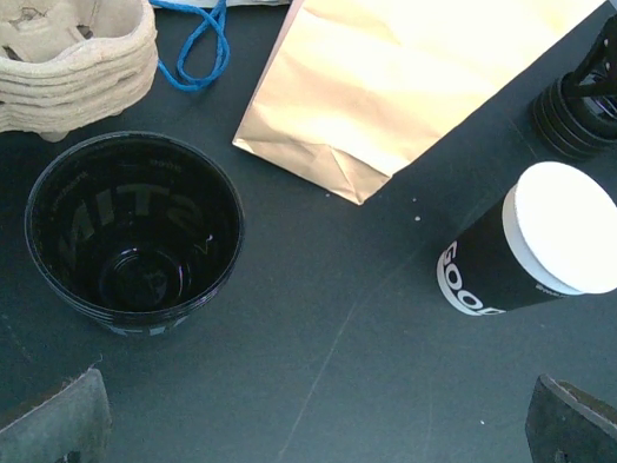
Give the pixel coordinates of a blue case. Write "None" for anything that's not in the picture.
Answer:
None
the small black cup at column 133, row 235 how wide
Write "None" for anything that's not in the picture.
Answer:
3.5 in, roughly.
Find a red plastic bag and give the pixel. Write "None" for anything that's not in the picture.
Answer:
None
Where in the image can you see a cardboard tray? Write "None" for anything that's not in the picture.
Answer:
column 33, row 52
